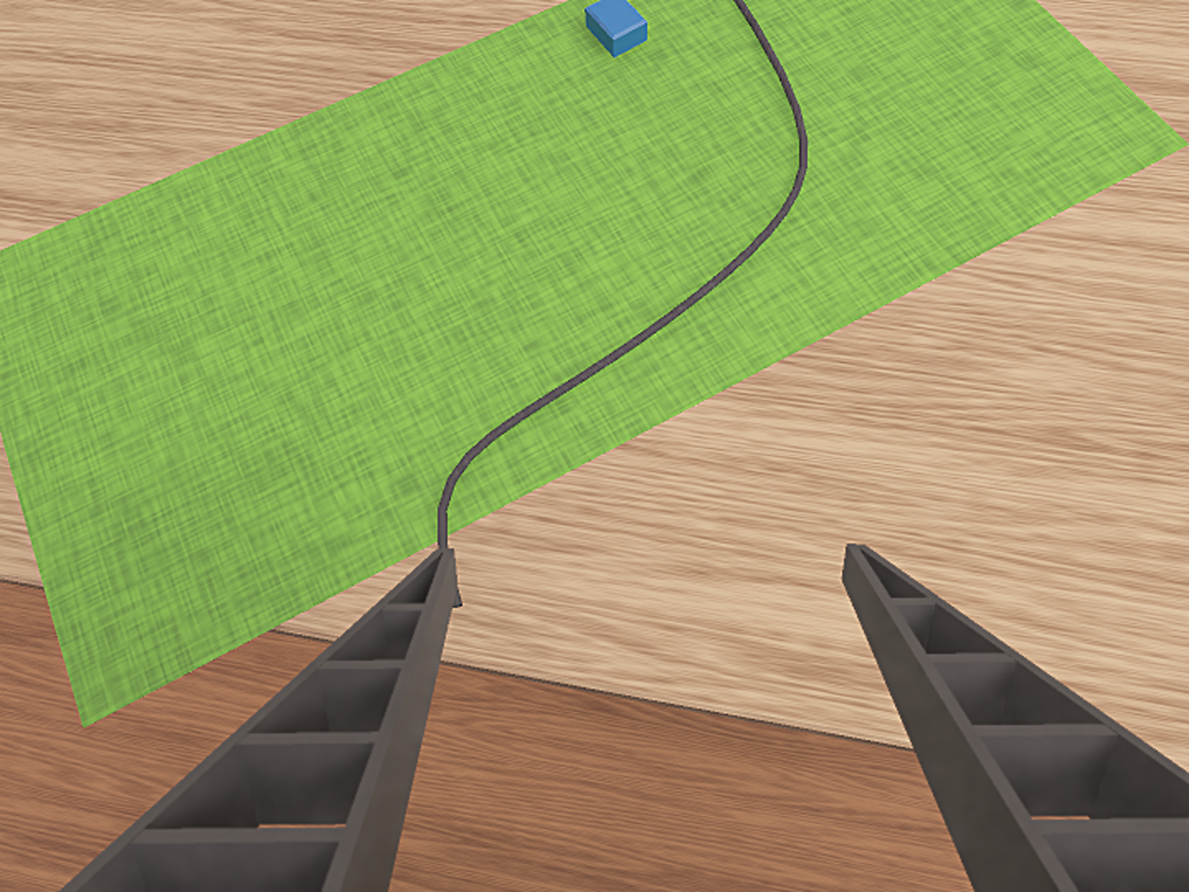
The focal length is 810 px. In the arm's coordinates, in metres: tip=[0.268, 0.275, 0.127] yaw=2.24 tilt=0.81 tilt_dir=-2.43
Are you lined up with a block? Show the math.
Block: pixel (616, 25)
Where the gripper would land if lowered vertically: (643, 669)
Gap right in the image ≈ -0.003 m
Gap up in the image ≈ 0.347 m
Image right, in the arm's axes = (cos(yaw), sin(yaw)) = (cos(2.24), sin(2.24)) = (-0.620, 0.784)
Image up, in the arm's axes = (-sin(yaw), cos(yaw)) = (-0.784, -0.620)
Move = gap right × image right + gap up × image up = -0.003 × (-0.620, 0.784) + 0.347 × (-0.784, -0.620) = (-0.270, -0.217) m
Goal = tip + move = (0.268, 0.275) + (-0.270, -0.217) = (-0.002, 0.058) m
Distance to move = √((-0.270)² + (-0.217)²) = 0.346 m
Lined up (within 0.02 m)? 0.346 ≥ 0.02, so no
